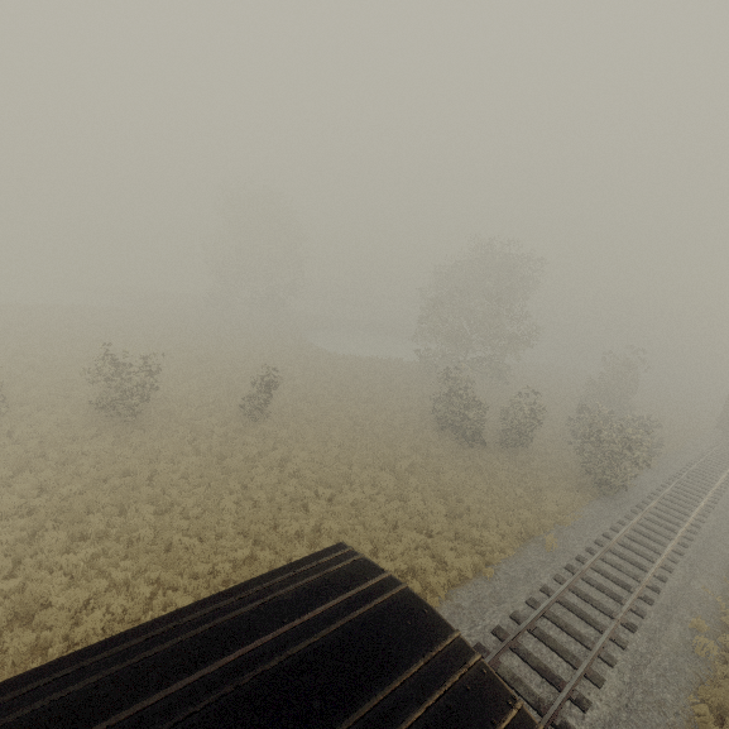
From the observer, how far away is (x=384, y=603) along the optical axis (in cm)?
521

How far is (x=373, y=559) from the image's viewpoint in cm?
1418

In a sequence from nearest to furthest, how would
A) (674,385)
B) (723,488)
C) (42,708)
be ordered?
(42,708) → (723,488) → (674,385)

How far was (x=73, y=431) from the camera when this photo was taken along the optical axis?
57.4 feet

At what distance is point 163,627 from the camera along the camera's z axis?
4402 mm

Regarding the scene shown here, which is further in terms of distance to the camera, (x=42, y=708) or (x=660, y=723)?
(x=660, y=723)

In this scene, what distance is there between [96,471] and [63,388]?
1043 cm

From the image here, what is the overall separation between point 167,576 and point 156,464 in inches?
244

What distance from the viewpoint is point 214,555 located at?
1233 cm

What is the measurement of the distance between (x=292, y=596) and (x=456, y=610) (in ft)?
30.2

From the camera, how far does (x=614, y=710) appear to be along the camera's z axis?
1027 cm

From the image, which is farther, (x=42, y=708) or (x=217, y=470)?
(x=217, y=470)

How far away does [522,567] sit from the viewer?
15.0m

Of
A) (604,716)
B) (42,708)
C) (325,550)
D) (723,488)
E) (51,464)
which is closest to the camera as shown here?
(42,708)

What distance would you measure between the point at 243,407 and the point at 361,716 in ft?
66.6

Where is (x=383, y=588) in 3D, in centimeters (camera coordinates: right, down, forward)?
(24, 298, 549)

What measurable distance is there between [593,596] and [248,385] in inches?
901

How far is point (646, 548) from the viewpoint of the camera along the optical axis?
58.5 feet

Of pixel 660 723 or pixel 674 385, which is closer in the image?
pixel 660 723

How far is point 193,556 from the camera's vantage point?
1235cm
